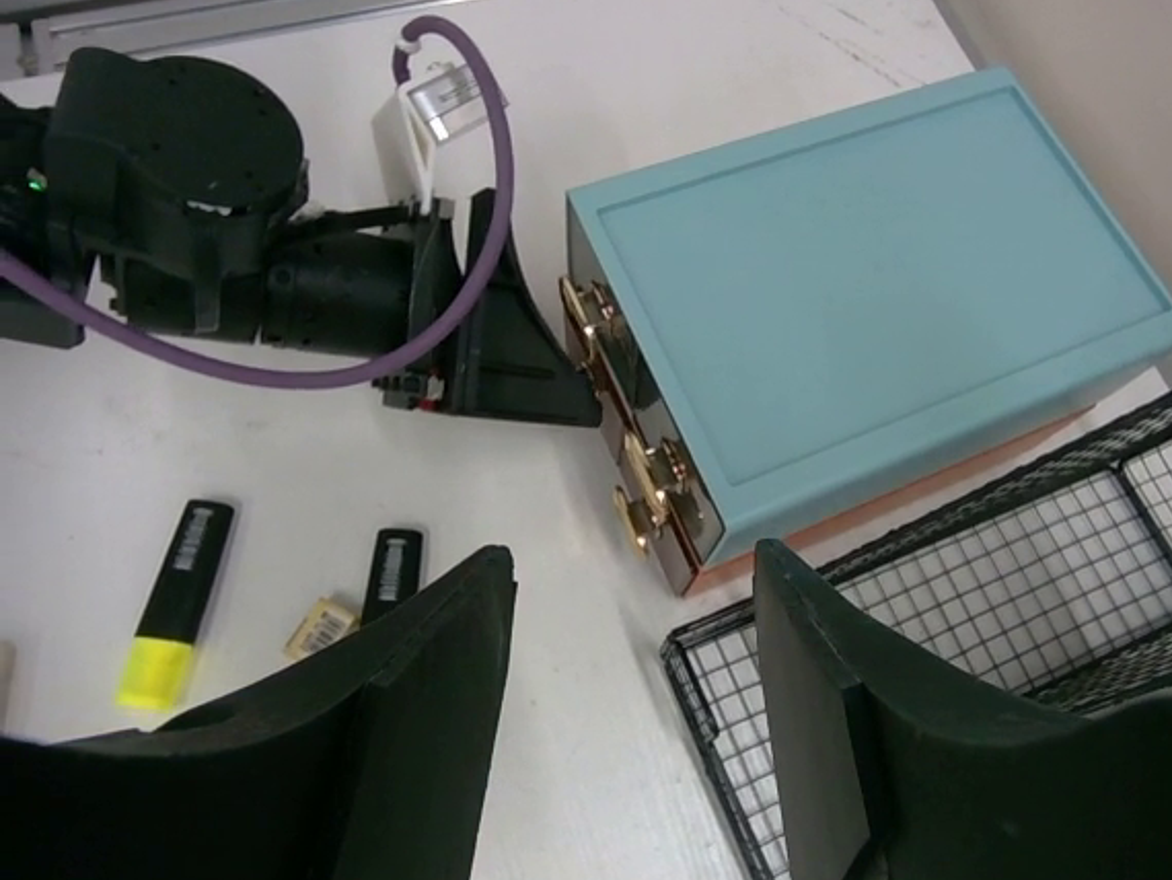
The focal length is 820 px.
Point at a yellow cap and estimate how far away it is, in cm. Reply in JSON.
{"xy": [157, 667], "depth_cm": 38.5}
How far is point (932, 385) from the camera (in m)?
0.33
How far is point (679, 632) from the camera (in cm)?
36.3
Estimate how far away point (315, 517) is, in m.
0.43
